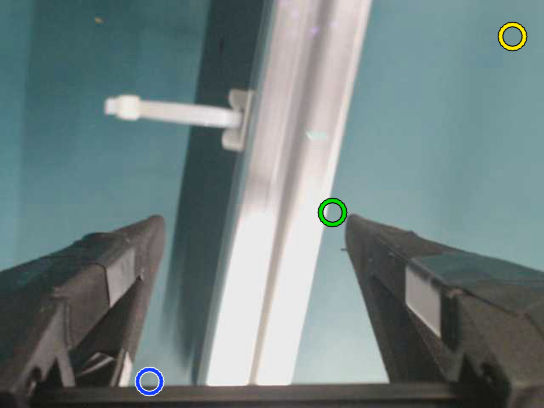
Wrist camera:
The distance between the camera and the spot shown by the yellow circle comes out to 0.233 m.
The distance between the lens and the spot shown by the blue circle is 0.250 m.
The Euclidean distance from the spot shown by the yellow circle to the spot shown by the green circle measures 0.109 m.
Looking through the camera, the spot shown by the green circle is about 0.244 m away.
